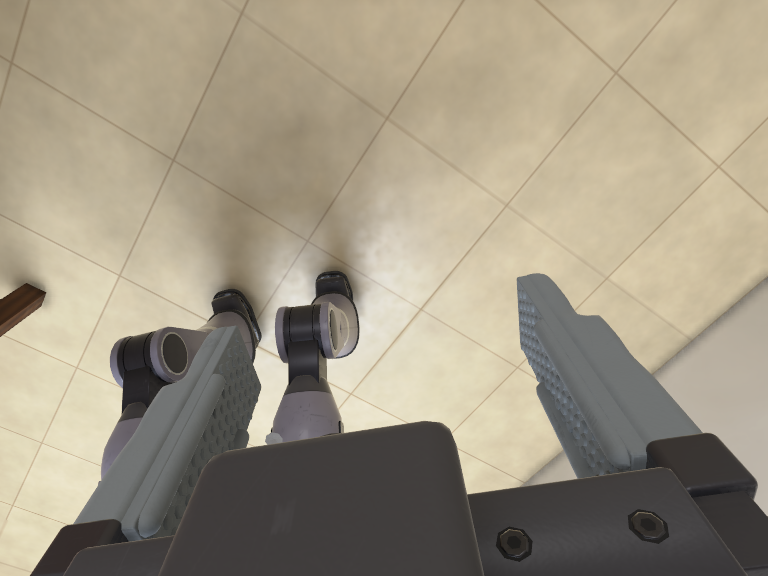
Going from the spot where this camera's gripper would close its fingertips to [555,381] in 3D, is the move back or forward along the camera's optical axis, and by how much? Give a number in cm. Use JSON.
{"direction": "back", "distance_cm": 3.7}

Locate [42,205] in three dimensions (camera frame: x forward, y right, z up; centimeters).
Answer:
(115.3, -87.7, 21.2)

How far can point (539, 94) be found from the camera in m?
1.053

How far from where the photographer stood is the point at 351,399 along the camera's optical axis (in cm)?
146.4

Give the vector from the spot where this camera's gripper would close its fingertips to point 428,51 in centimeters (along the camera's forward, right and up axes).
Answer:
(85.1, 10.1, 54.8)

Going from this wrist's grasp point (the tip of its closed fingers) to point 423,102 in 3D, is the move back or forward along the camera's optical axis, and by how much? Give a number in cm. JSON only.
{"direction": "forward", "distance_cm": 89.9}

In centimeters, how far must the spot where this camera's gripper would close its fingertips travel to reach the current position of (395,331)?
119.6

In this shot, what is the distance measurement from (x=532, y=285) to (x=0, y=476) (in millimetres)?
2136

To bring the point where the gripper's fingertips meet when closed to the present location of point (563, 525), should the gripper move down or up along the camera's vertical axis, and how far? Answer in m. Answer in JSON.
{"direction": "down", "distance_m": 0.016}

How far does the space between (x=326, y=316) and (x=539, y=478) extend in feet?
3.975

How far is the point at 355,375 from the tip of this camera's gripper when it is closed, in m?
1.292

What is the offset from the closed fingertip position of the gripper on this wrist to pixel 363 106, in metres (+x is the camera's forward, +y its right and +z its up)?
(0.901, -0.047, 0.444)

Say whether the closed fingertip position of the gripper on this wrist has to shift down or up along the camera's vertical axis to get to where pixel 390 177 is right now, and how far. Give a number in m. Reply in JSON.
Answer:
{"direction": "up", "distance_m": 0.296}

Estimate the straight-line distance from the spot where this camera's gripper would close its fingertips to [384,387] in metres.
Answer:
1.322

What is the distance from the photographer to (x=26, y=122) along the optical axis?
106.1cm

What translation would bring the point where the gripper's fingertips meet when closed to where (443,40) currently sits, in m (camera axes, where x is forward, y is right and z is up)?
(0.841, 0.133, 0.567)

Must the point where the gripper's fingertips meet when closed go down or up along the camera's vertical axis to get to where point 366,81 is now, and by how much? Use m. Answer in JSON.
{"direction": "up", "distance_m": 0.492}

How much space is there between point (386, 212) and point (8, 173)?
945mm

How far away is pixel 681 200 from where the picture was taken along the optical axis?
3.860 ft

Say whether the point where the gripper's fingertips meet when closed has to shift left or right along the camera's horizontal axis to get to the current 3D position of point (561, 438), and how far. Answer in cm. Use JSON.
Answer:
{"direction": "right", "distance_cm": 4.7}
